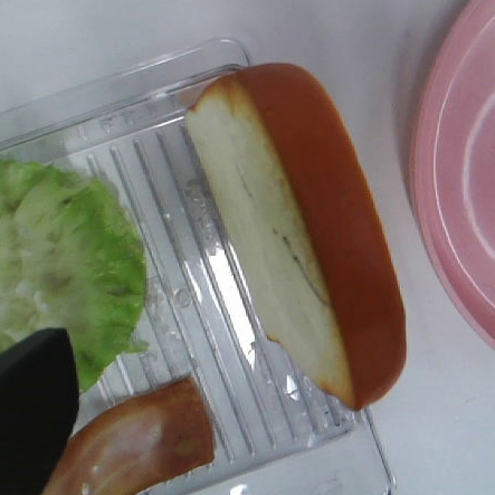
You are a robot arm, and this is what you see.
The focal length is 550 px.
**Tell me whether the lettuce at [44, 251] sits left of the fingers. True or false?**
True

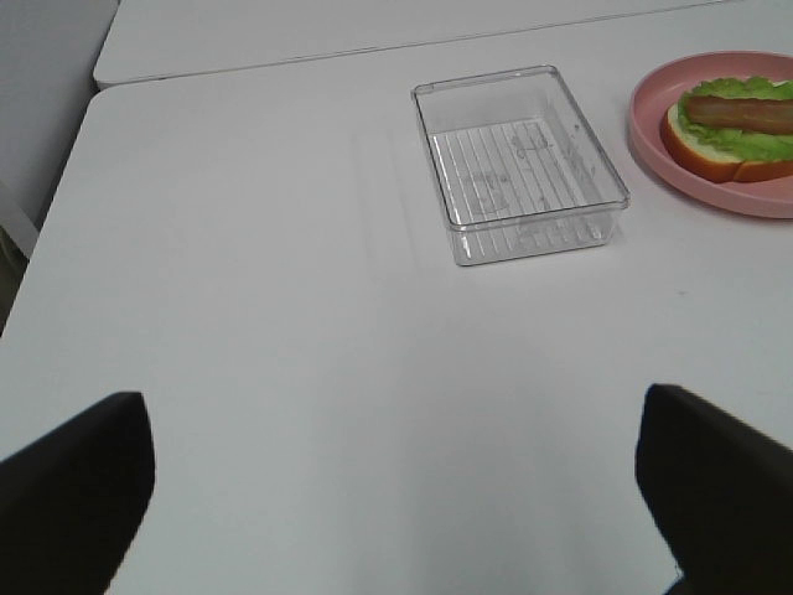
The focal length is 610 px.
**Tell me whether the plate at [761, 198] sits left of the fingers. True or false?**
False

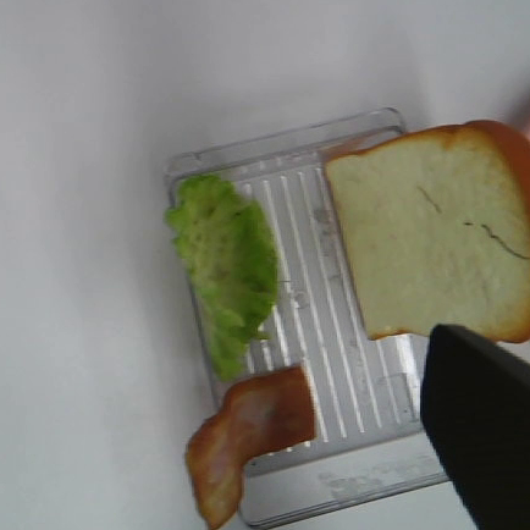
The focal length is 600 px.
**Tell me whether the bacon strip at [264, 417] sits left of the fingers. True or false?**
False

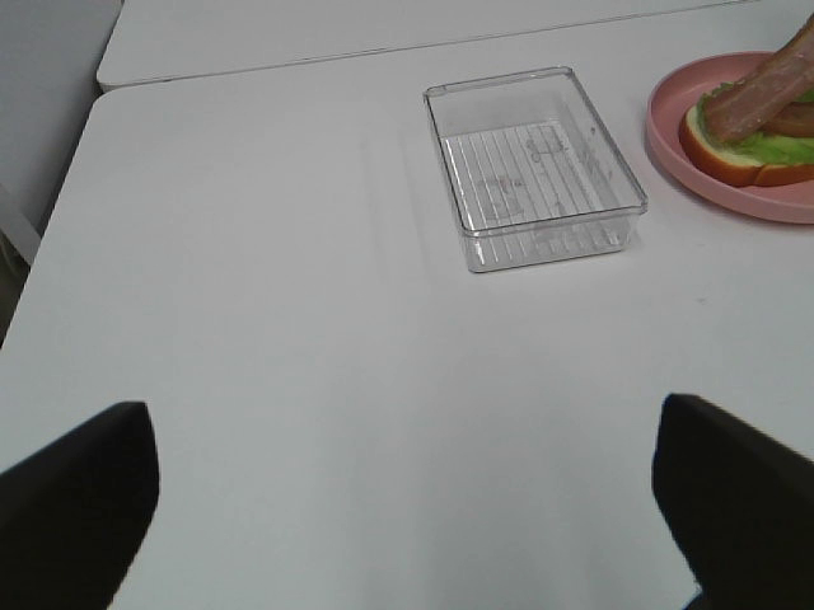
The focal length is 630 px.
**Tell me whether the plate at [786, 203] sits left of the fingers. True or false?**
False

